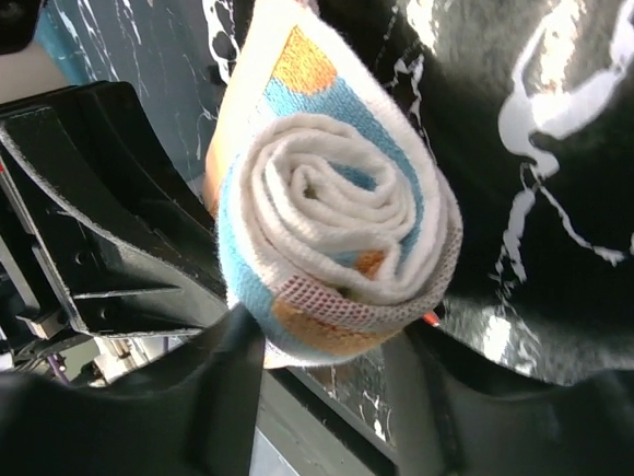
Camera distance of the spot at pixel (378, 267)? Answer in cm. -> 10.2 cm
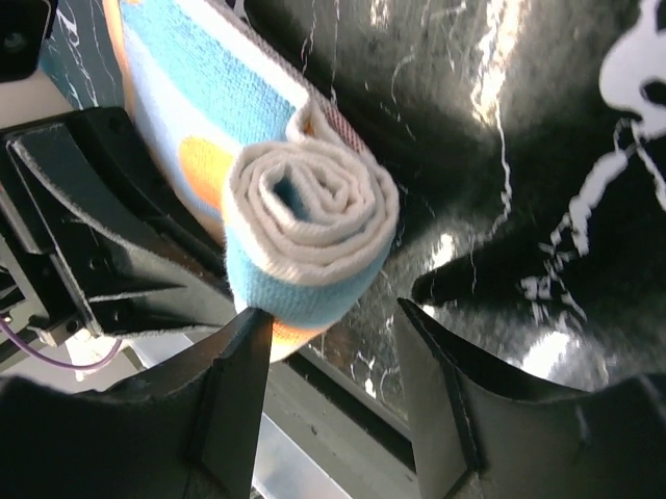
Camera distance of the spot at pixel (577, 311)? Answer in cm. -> 10.7 cm
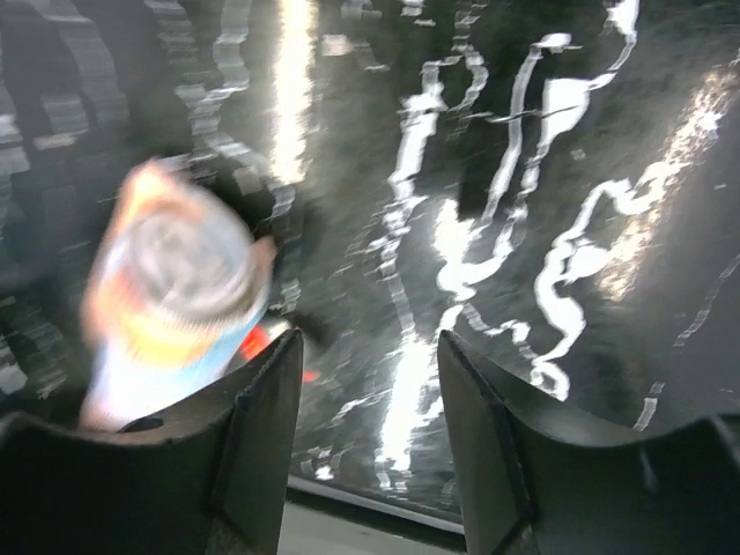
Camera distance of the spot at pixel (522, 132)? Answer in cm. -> 15.9 cm
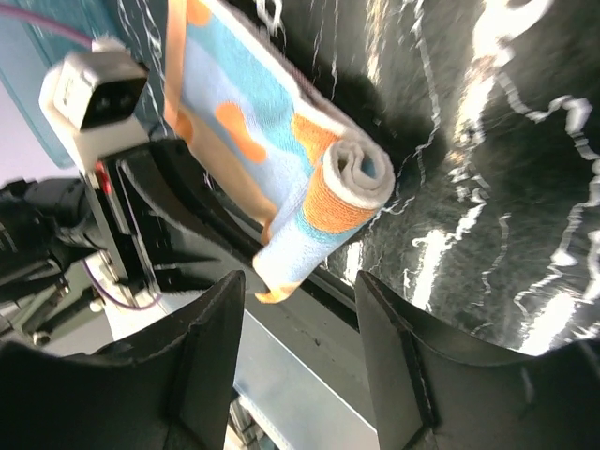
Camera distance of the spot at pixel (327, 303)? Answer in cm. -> 31.1 cm
